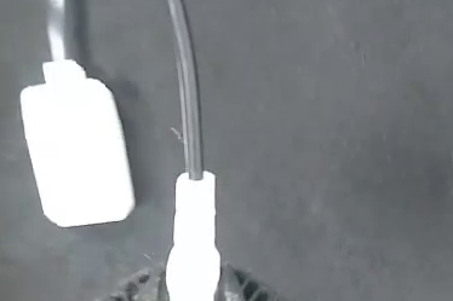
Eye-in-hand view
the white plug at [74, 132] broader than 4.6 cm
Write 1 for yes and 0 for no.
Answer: 0
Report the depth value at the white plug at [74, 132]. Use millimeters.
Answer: Approximately 203 mm.
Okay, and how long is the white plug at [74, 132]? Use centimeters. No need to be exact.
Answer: It's about 6 cm long.
